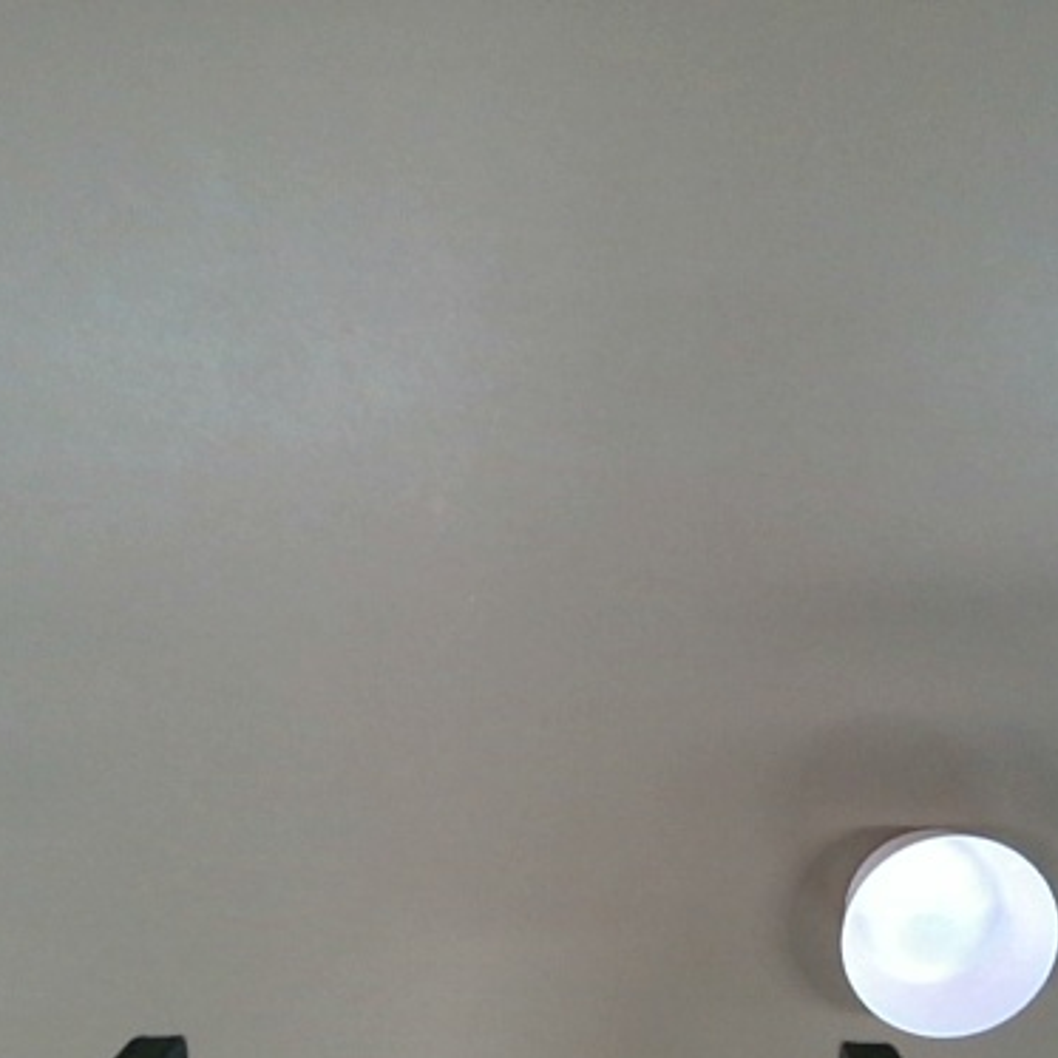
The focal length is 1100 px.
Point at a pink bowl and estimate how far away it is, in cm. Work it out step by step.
Pixel: (951, 934)
Edges: (951, 832), (951, 1036)
Span in pixels = 1036 − 832 = 204 px
Actual span ≈ 12.2 cm
Distance = focal length × actual span / span in pixels = 1100 × 12.2 / 204 = 65.8 cm
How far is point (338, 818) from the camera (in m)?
0.646
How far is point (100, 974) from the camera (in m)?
0.673
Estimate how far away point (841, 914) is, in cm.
65.2
